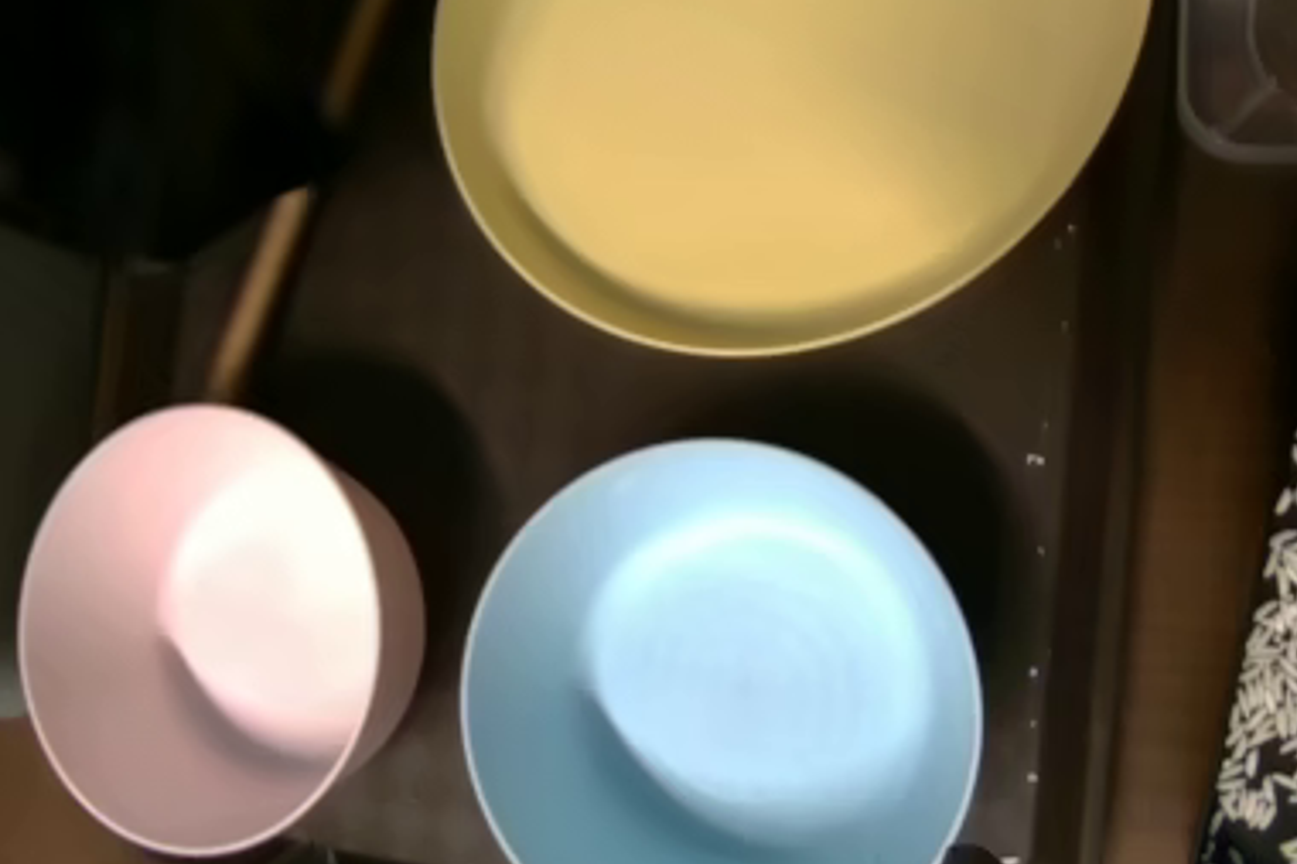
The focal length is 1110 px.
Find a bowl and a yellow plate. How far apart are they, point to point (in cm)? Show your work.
Bowl: pixel (721, 698), depth ≈ 29.2 cm
Yellow plate: pixel (776, 114), depth ≈ 29.8 cm
Difference in the image plane ≈ 15.7 cm
Depth difference = 29.8 - 29.2 = 0.6 cm
Straight-line distance = √(difference in the image plane² + depth difference²) = √(15.7² + 0.6²) = 15.7 cm
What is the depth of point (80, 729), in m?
0.315
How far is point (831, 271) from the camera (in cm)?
29.0
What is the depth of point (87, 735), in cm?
31.6
